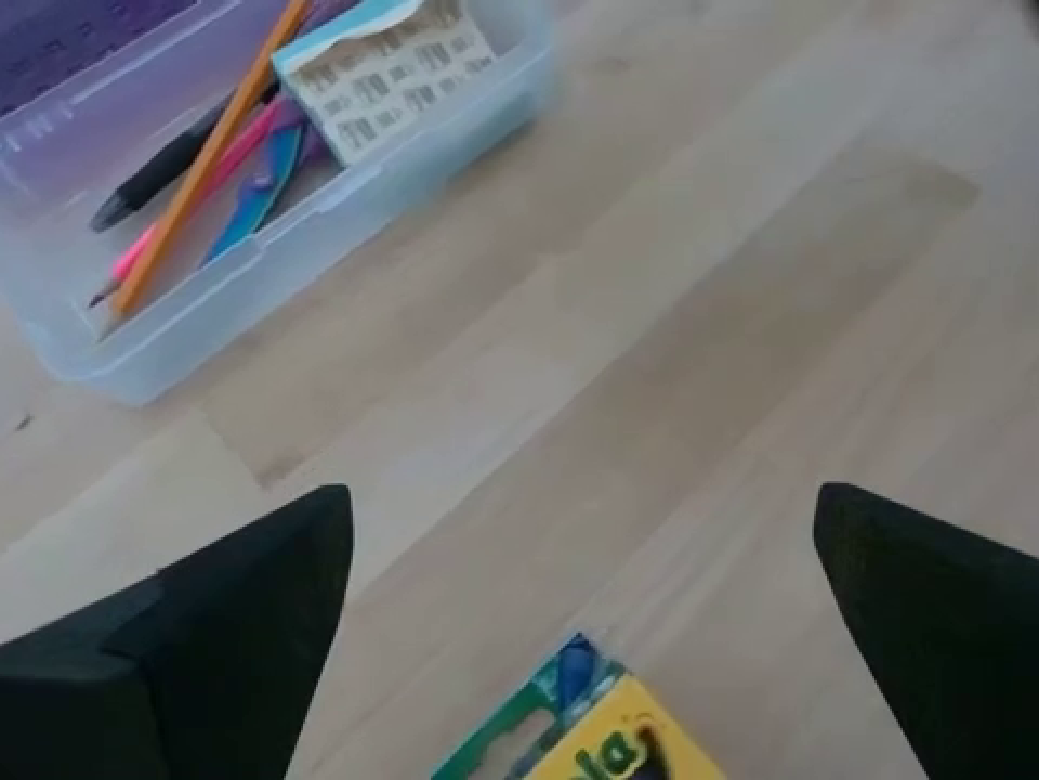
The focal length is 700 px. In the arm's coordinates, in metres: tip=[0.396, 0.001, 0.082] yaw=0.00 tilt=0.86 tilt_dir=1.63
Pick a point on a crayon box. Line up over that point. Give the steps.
Crayon box: at (583, 735)
Where the gripper would land: (586, 632)
Offset right in the image ≈ -0.002 m
Offset up in the image ≈ -0.027 m
Image right, in the arm's axes = (cos(yaw), sin(yaw)) = (cos(0.00), sin(0.00)) = (1.000, 0.000)
Image up, in the arm's axes = (-sin(yaw), cos(yaw)) = (0.000, 1.000)
Move = offset right × image right + offset up × image up = -0.002 × (1.000, 0.000) + (-0.027) × (0.000, 1.000) = (-0.002, -0.027) m
Goal = tip + move = (0.396, 0.001) + (-0.002, -0.027) = (0.394, -0.026) m
Distance to move = √((-0.002)² + (-0.027)²) = 0.027 m
Lined up already (within 0.02 m)? 0.027 ≥ 0.02, so no
